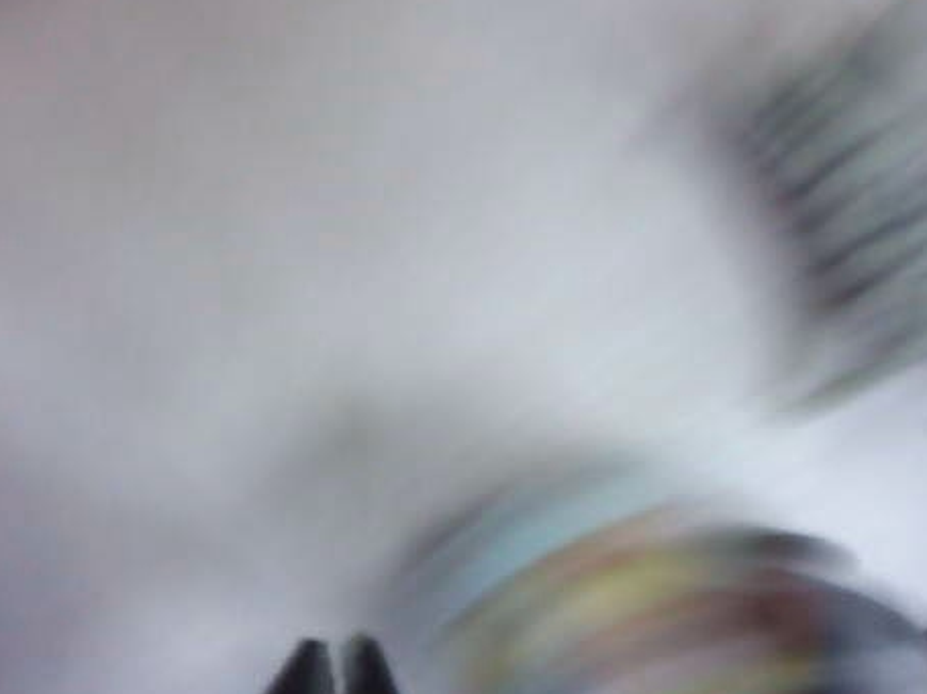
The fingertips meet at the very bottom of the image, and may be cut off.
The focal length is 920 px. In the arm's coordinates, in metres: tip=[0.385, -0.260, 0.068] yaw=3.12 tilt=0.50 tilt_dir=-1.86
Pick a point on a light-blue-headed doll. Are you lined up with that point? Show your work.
Light-blue-headed doll: pixel (682, 656)
Going straight down, the gripper lands at: (331, 573)
Gap right in the picture ≈ 0.046 m
Gap up in the picture ≈ -0.008 m
Picture right, in the arm's axes = (cos(yaw), sin(yaw)) = (cos(3.12), sin(3.12)) = (-1.000, 0.022)
Picture up, in the arm's axes = (-sin(yaw), cos(yaw)) = (-0.022, -1.000)
Move = gap right × picture right + gap up × picture up = 0.046 × (-1.000, 0.022) + (-0.008) × (-0.022, -1.000) = (-0.046, 0.009) m
New position = tip + move = (0.385, -0.260) + (-0.046, 0.009) = (0.339, -0.251) m
Distance to move = √((-0.046)² + 0.009²) = 0.047 m
Lined up (within 0.02 m)? 0.047 ≥ 0.02, so no
